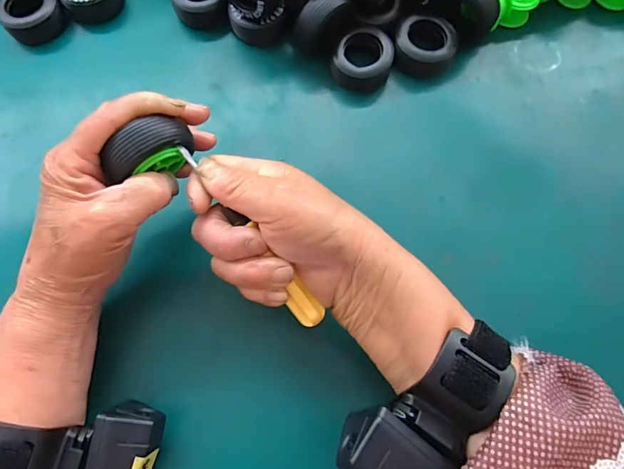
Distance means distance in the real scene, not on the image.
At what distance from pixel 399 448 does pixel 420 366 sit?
0.04 m

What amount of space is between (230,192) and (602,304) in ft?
0.89

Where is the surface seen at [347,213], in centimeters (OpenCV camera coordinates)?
(1.8, -1.2, 21.4)

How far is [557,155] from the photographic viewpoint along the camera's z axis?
0.32 metres

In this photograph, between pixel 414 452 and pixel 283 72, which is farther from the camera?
pixel 283 72

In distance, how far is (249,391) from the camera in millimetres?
262

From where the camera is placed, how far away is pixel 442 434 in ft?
0.69

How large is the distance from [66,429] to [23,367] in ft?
0.13

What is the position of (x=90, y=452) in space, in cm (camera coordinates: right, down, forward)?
(-11.4, 11.1, 21.3)

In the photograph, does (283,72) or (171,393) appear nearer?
(171,393)

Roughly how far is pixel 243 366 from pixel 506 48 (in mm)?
329

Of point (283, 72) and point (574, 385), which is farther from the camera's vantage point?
point (283, 72)

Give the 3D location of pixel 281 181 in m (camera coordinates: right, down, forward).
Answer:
(-0.015, -0.027, 0.206)

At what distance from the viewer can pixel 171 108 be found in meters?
0.21

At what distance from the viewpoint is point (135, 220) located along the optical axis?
0.677 feet

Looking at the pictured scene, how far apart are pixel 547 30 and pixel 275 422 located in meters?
0.38

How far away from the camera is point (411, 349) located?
0.21 m

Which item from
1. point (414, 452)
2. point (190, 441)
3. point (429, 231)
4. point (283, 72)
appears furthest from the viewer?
point (283, 72)

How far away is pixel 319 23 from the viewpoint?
0.30 metres

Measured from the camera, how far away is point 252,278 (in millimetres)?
216

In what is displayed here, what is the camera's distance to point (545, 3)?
0.36 meters

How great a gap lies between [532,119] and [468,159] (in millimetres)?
67

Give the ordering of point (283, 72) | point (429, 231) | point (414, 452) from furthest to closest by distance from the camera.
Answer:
point (283, 72), point (429, 231), point (414, 452)
